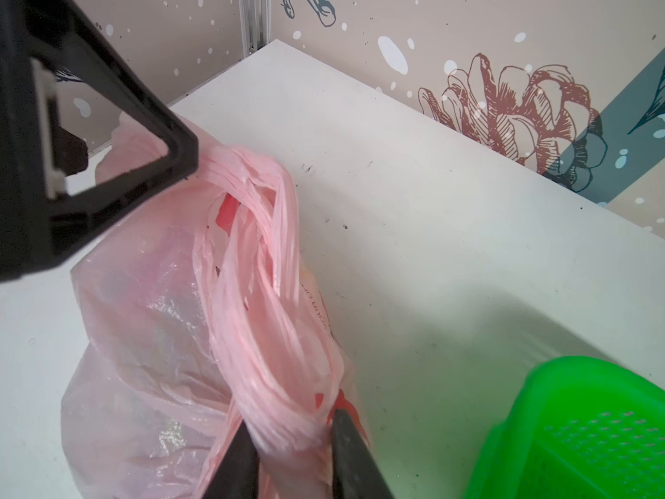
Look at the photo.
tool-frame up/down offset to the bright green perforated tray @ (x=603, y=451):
down 14.3 cm
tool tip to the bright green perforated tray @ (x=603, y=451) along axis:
8.2 cm
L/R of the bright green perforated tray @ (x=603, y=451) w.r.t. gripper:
right
